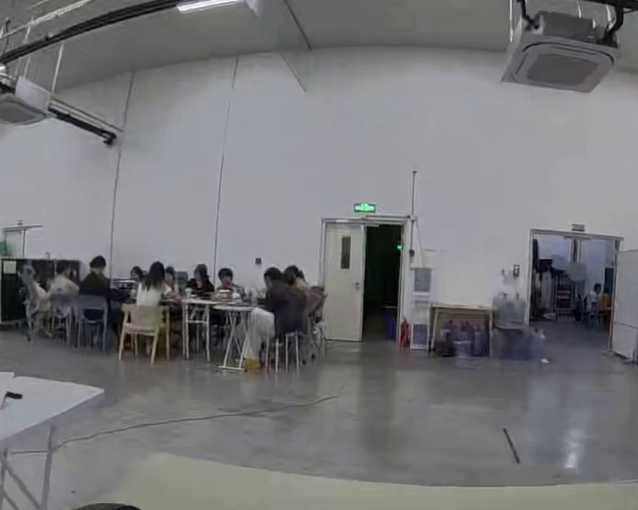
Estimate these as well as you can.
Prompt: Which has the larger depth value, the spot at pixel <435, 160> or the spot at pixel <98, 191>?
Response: the spot at pixel <98, 191>

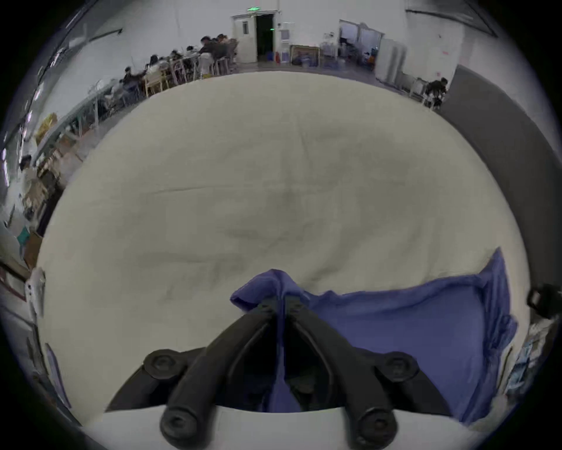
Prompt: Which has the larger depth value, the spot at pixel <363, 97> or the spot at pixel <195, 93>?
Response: the spot at pixel <363, 97>

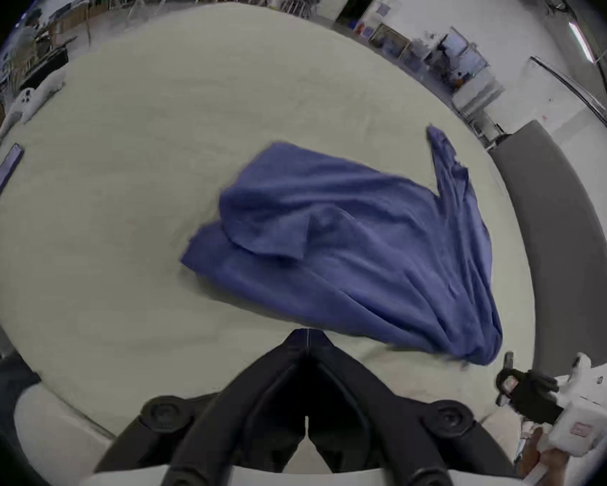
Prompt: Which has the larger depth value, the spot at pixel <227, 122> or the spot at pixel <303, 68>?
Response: the spot at pixel <303, 68>

